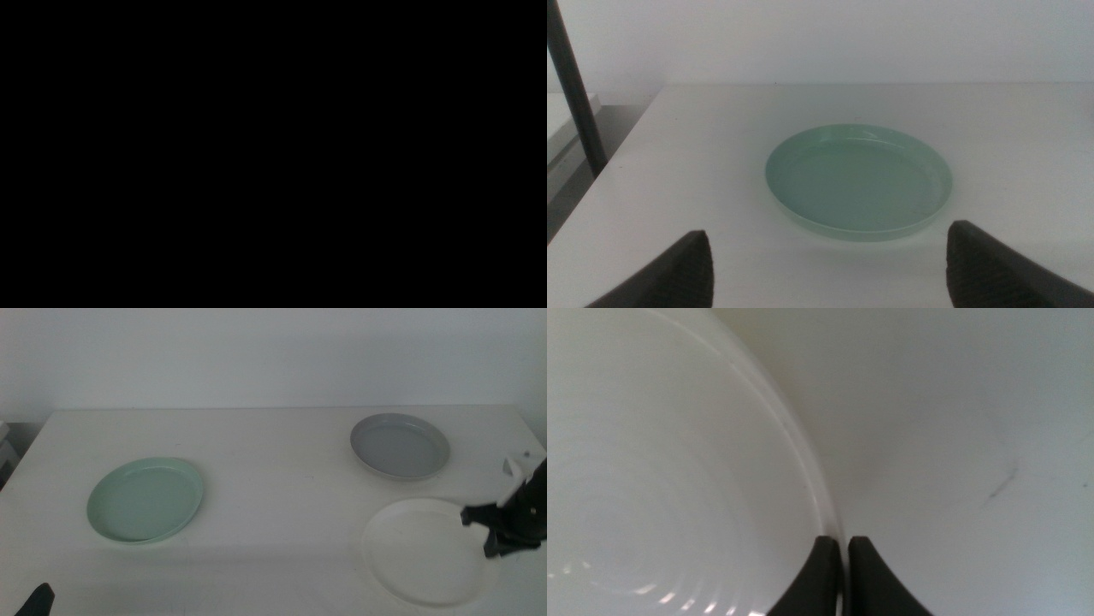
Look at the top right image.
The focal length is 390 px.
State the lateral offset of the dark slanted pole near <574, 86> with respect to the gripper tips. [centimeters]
23.9 to the left
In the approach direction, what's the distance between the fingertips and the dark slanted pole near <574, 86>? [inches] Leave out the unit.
10.7
